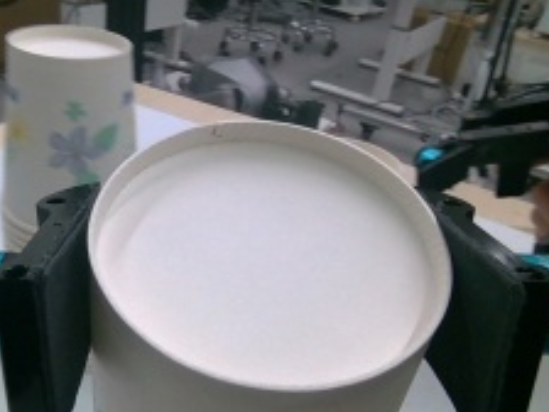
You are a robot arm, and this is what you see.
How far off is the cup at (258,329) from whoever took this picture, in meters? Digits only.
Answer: 0.07
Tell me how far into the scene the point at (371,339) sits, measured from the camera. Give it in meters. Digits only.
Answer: 0.07
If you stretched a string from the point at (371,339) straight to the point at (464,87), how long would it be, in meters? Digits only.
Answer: 3.41
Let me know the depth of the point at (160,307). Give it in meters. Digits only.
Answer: 0.07
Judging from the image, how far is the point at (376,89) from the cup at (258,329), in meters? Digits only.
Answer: 2.78
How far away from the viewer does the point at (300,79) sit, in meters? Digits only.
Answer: 2.95
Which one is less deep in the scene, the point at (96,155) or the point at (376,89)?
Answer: point at (96,155)
